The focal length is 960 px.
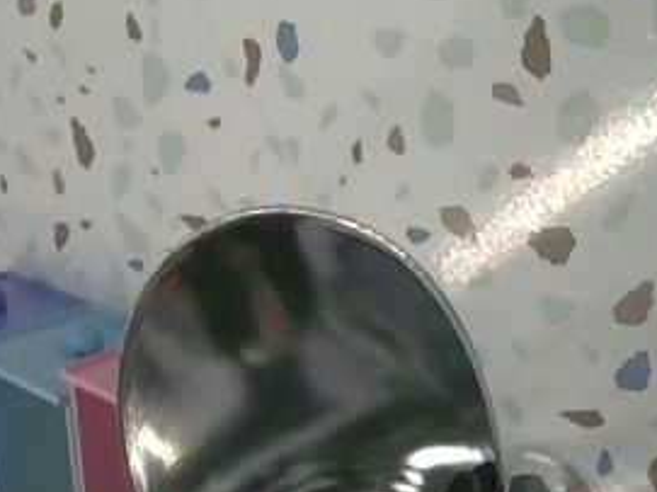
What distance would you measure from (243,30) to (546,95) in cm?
14.3

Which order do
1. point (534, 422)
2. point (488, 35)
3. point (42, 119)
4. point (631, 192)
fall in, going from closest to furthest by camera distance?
point (631, 192) → point (488, 35) → point (534, 422) → point (42, 119)

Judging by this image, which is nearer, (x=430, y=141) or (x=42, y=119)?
(x=430, y=141)

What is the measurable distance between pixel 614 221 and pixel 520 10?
0.08m

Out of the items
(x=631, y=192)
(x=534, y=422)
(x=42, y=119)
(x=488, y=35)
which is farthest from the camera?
(x=42, y=119)

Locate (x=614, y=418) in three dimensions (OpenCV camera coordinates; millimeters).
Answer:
(108, 65, 349)

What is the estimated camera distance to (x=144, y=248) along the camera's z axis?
50.2 centimetres

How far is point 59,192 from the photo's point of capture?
0.53 m

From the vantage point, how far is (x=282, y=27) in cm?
40.9

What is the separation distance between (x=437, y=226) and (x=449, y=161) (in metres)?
0.03

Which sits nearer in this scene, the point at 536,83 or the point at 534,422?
the point at 536,83

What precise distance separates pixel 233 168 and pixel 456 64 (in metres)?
0.13

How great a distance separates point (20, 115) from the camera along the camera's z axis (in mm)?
537

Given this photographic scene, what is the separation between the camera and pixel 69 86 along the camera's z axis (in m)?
0.51

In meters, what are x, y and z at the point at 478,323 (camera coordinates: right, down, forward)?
(0.060, 0.031, 0.380)

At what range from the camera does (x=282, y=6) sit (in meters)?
0.41

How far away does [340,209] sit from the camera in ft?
1.36

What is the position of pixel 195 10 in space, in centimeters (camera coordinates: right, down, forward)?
(-5.4, -9.8, 43.8)

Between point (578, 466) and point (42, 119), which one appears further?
point (42, 119)

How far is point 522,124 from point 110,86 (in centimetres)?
22.0

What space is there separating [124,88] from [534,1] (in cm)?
21.9

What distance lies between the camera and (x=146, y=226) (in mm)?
496

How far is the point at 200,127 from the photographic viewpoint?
454 millimetres
